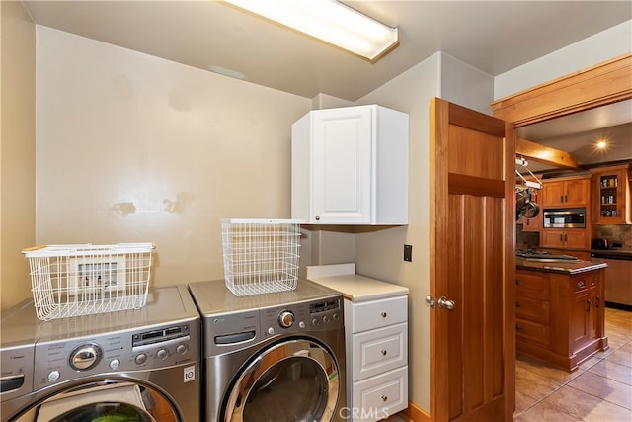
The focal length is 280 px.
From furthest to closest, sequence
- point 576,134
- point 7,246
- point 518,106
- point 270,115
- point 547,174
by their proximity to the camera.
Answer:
point 547,174
point 576,134
point 270,115
point 518,106
point 7,246

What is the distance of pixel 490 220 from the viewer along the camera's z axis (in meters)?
1.82

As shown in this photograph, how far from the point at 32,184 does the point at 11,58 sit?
616 millimetres

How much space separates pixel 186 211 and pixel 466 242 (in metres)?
1.85

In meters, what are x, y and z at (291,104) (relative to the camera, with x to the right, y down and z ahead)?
(-0.20, -0.89, 2.35)

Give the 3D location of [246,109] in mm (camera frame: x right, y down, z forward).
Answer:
(-535, -782, 2156)

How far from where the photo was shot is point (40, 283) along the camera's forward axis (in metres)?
1.25

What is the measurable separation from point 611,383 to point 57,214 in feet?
14.1

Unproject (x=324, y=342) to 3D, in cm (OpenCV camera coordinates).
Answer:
(5, 71, 151)

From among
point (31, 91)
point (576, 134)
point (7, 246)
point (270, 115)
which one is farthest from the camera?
point (576, 134)

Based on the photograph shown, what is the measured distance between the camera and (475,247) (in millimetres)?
1758

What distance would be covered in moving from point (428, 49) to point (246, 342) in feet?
6.36

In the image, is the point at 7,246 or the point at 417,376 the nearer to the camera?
the point at 7,246

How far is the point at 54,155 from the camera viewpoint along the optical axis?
1611 mm

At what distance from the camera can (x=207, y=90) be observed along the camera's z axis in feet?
6.61

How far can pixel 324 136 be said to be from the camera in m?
1.87

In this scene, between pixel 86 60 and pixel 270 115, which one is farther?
pixel 270 115

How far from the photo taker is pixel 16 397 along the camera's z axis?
911mm

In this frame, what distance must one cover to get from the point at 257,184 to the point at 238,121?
1.62ft

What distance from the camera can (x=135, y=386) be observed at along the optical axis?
42.0 inches

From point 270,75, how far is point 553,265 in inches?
128

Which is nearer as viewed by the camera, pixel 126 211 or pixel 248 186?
pixel 126 211

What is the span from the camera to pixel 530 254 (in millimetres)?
3533
